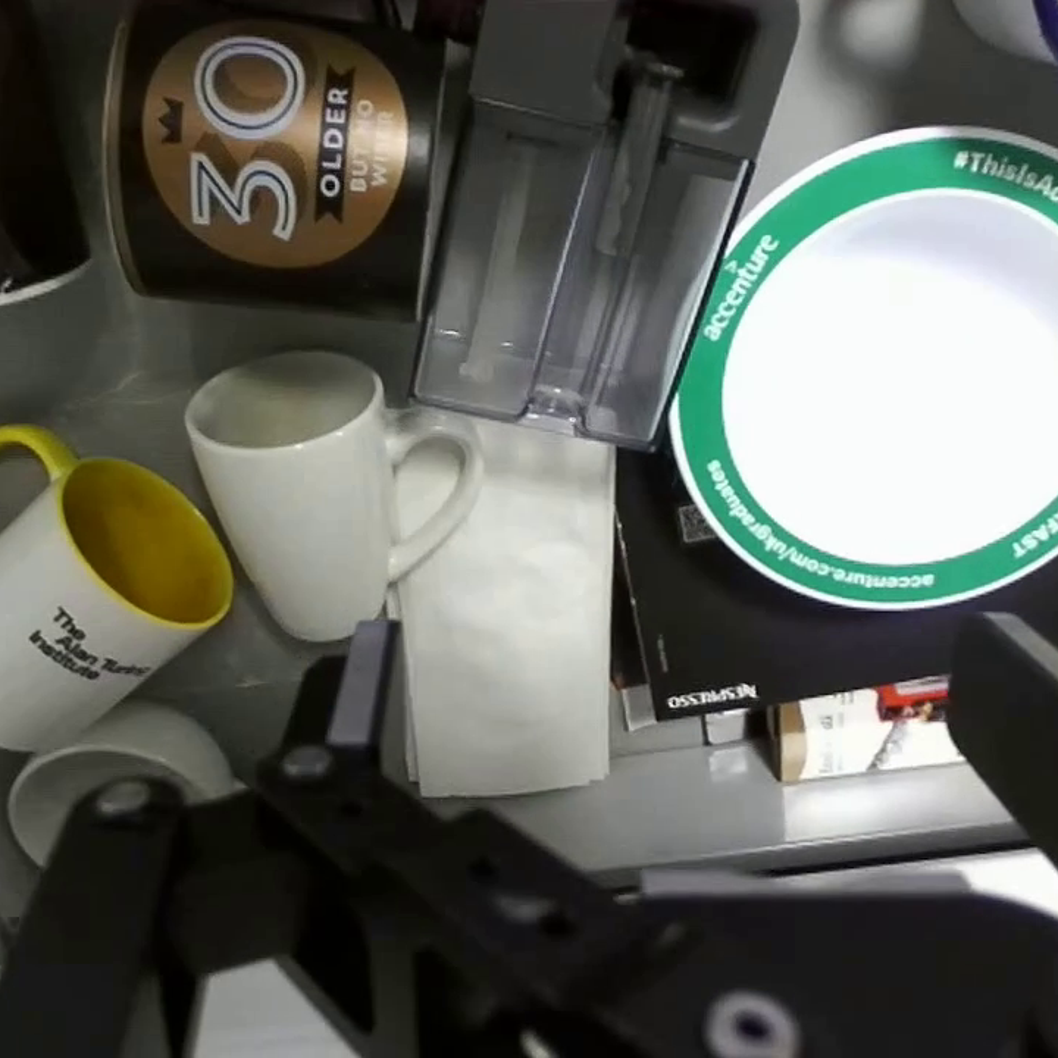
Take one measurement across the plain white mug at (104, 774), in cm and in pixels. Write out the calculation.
Actual size: about 9.3 cm
Edge pixels: (8, 812), (208, 735)
Apparent size = sqrt((208 - 8)^2 + (812 - 735)^2) = 214 px
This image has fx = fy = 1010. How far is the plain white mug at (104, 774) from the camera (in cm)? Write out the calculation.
Distance = focal length * actual size / apparent size = 1010 * 9.3 / 214 = 43.9 cm
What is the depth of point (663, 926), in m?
0.08
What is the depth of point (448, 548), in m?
0.42
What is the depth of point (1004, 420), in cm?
35.6
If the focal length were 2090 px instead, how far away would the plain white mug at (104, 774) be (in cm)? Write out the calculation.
Distance = focal length * actual size / apparent size = 2090 * 9.3 / 214 = 90.8 cm
